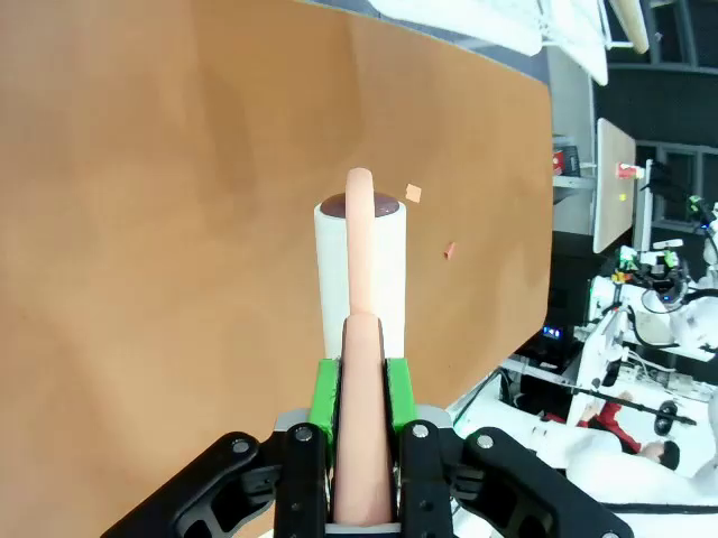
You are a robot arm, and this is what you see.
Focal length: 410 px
camera to point x=655, y=284 longer than camera to the roller at x=359, y=263? Return a boolean. -> True
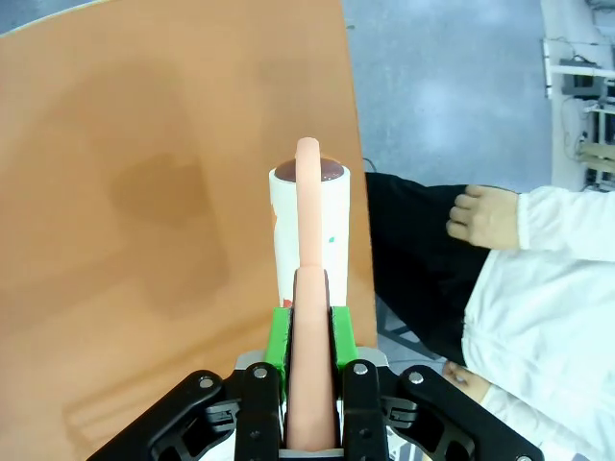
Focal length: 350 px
camera to point x=117, y=365 longer than camera to the lint roller at x=307, y=226? Return a boolean. -> True
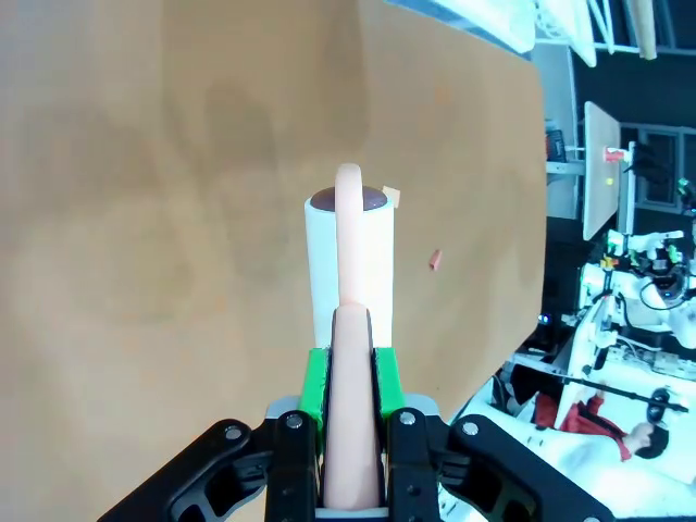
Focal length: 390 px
camera to the table at x=164, y=218 longer than camera to the scraps at x=434, y=260? Return a boolean. -> False
